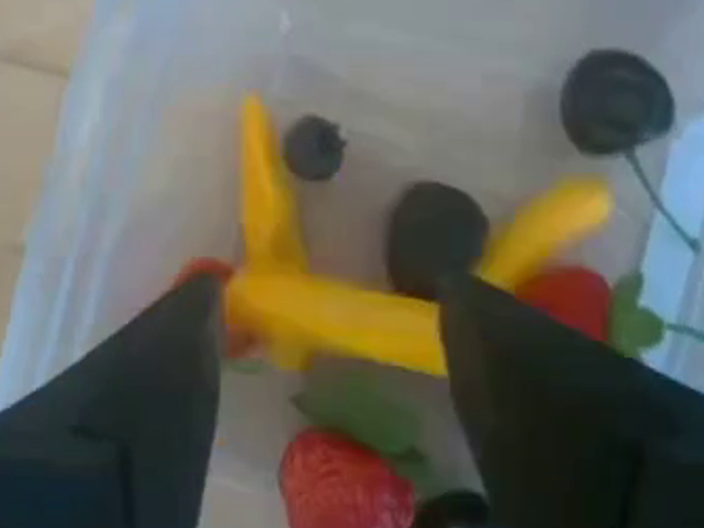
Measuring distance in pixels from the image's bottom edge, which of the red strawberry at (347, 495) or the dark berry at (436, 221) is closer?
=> the red strawberry
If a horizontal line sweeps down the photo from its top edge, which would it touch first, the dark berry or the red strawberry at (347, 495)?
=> the dark berry
